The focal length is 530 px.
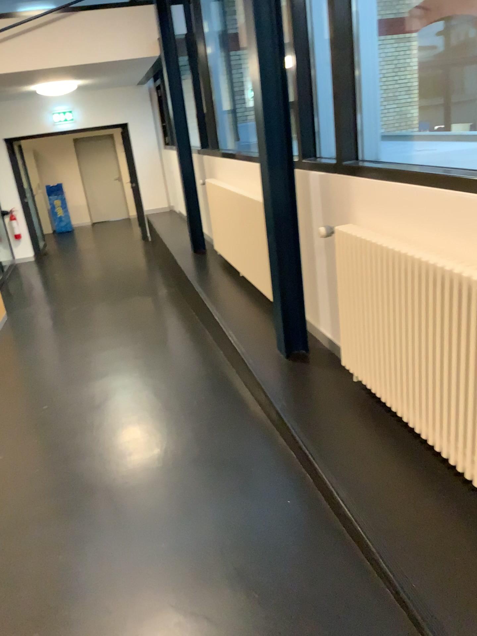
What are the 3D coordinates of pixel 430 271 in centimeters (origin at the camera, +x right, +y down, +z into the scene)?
(67, -14, 184)

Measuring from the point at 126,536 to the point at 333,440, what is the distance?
0.97 m

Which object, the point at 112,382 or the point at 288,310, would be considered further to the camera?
the point at 112,382

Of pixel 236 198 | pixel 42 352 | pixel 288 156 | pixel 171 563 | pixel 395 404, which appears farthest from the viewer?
pixel 42 352

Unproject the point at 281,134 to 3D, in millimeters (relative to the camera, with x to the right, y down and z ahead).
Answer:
(234, -953, 2855)

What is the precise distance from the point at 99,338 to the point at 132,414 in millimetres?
1769

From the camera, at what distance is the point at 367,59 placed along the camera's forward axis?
2.55 metres

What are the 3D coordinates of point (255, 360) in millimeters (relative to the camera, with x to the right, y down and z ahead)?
(113, 300, 3236)

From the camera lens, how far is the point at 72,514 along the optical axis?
232 cm

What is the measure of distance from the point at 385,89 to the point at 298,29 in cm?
54

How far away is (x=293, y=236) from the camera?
305 centimetres

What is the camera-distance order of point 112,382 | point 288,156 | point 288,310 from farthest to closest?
point 112,382 → point 288,310 → point 288,156

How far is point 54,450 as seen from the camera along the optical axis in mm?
2936

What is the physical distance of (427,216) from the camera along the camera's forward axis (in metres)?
2.01

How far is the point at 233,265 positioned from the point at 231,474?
8.53 ft

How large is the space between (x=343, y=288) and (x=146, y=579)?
4.85 ft

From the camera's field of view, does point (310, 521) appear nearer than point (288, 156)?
Yes

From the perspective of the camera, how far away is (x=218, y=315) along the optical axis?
4.19 metres

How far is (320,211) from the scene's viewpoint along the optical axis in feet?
9.57

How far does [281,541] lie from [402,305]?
3.32ft

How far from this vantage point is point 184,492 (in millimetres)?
2363

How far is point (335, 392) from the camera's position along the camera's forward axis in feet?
9.03

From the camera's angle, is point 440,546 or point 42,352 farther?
point 42,352
